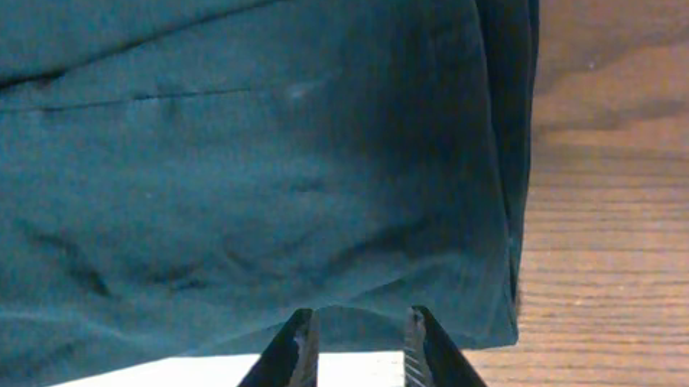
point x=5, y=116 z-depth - 7 inches
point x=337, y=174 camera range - 6 inches
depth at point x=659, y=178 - 6 inches
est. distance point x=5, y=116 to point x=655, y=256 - 9 inches
